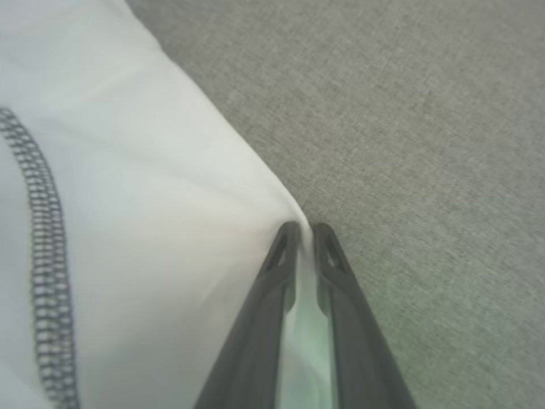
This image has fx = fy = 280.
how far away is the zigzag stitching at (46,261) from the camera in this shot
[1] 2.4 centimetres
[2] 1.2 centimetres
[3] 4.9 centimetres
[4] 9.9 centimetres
4
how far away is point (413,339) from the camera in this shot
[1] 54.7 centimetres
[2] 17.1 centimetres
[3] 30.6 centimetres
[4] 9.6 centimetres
4
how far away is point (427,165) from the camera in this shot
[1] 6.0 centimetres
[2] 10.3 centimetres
2
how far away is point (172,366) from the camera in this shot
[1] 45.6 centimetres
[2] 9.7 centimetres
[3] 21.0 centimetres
2
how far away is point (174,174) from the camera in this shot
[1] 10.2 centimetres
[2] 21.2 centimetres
1
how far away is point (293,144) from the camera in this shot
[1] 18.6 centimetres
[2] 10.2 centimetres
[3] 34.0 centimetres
2
